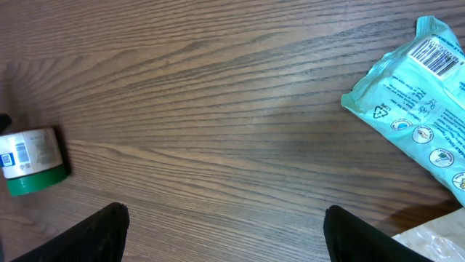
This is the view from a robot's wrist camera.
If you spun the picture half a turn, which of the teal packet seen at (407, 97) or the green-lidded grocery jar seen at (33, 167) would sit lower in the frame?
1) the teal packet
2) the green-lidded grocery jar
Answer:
1) the teal packet
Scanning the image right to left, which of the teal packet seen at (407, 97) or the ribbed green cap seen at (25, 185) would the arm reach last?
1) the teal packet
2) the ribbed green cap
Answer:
2) the ribbed green cap
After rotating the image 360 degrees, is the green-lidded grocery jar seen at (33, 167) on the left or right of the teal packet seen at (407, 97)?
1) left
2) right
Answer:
1) left
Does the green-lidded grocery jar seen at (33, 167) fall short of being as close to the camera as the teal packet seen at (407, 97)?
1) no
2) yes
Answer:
2) yes
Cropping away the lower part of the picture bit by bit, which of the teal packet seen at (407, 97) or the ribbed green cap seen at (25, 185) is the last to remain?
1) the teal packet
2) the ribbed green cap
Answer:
1) the teal packet
